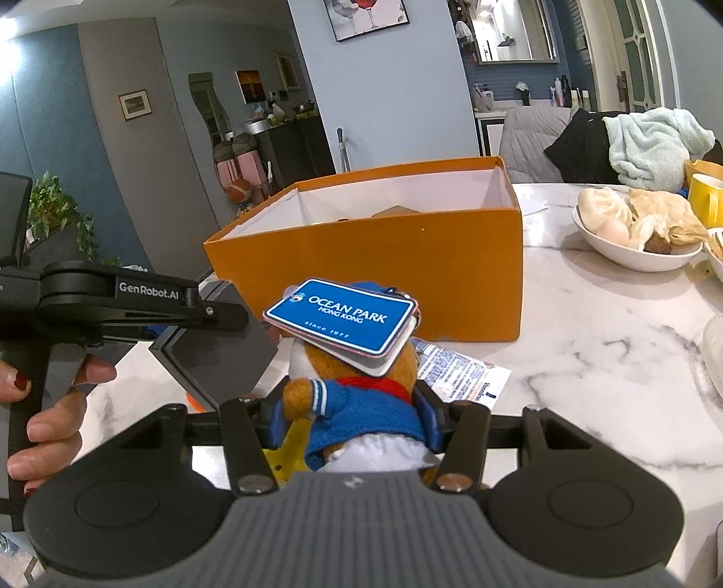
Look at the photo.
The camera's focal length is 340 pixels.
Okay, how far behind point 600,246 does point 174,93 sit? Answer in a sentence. Depth difference is 1721 mm.
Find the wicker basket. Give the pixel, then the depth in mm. I can't see the wicker basket here.
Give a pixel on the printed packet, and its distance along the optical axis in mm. 461,376, 234 mm
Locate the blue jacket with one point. 362,403
